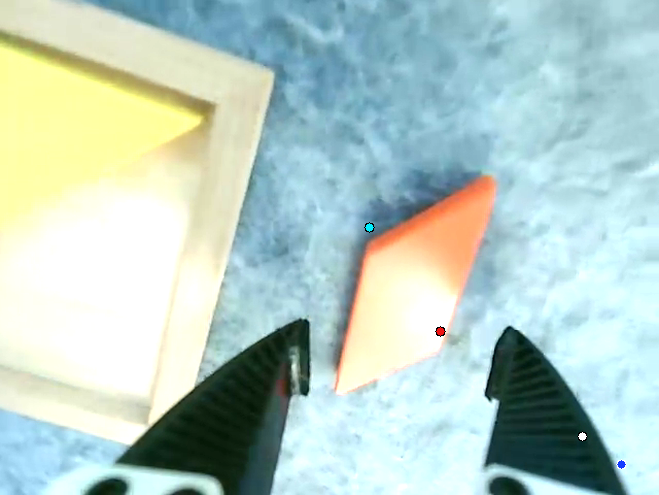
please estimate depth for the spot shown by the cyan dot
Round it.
0.12 m

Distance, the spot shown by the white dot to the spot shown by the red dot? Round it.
0.05 m

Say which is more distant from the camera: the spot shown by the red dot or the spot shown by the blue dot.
the spot shown by the blue dot

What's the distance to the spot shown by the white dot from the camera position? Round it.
0.09 m

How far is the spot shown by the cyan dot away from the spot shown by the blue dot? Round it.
0.12 m

